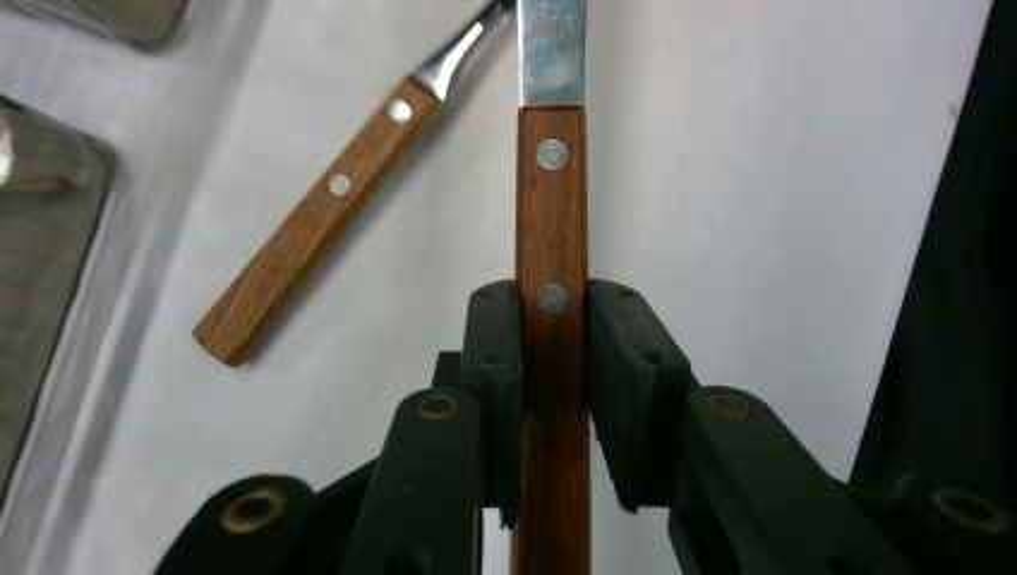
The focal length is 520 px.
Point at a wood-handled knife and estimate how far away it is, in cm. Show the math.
Pixel: (552, 240)
Opposite edges: (519, 287), (586, 287)
Apparent size = 586 - 519 = 67 px
True size ≈ 1.1 cm
Depth = focal length · true size / apparent size = 520 · 1.1 / 67 = 8.5 cm
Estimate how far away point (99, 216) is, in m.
0.16
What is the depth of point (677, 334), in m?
0.15
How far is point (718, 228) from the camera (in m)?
0.15
